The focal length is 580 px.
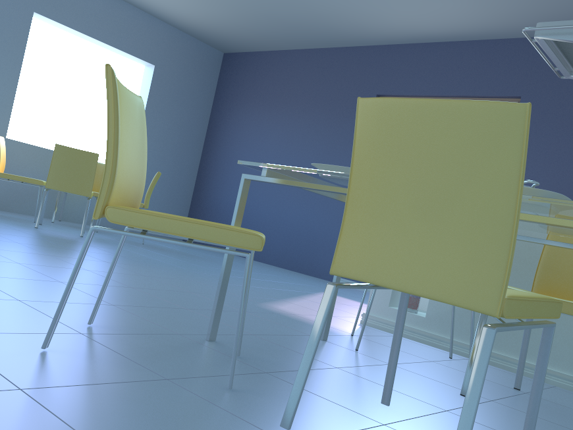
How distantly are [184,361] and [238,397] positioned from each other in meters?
0.27

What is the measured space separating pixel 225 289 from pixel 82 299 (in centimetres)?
58

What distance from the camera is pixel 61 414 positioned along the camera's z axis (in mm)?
1017

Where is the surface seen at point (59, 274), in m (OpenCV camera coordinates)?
(-1.00, 0.26, 2.57)

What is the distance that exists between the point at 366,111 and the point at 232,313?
5.10ft

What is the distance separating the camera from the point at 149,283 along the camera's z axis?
2.92m

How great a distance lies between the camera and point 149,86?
6888mm

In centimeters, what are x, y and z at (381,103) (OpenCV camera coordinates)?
(19, -22, 115)

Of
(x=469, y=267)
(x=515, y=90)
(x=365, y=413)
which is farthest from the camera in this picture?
(x=515, y=90)

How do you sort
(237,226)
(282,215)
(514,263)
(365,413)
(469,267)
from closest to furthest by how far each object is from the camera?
(469,267)
(365,413)
(237,226)
(514,263)
(282,215)

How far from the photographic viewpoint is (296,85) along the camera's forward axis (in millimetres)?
6751

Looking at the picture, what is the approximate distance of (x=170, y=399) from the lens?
1.23m

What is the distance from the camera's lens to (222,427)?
3.69ft

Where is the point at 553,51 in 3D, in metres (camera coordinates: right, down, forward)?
(1.35, -0.83, 2.99)

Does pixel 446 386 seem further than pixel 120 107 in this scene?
Yes

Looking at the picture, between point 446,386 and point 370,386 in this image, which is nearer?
point 370,386

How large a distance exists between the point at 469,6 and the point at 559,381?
3329 millimetres

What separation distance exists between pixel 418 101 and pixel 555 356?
190cm

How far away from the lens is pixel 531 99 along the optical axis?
500cm

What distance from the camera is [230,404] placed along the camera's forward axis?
4.19 feet

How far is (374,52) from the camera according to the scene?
612 cm

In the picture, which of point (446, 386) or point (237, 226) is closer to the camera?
point (237, 226)

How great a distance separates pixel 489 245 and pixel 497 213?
0.19 ft
